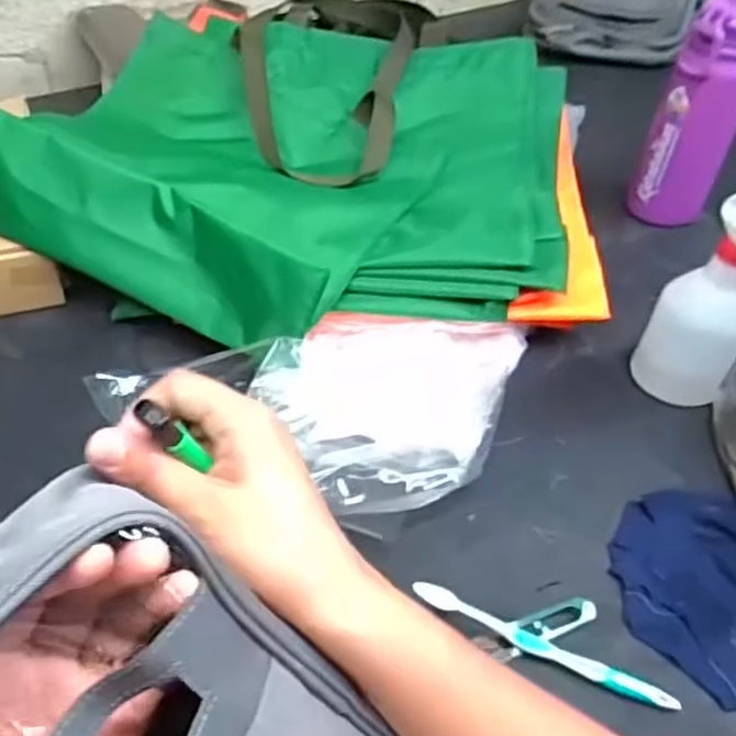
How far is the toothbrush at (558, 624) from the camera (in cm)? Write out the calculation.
Edges: (413, 594), (673, 696)
Actual span across the line of sight ~ 18.8 cm
Span in pixels = sqrt((673 - 413)**2 + (696 - 594)**2) = 279 px
Focal length ~ 760 px
Distance from the camera = focal length * actual span / span in pixels = 760 * 18.8 / 279 = 51.2 cm
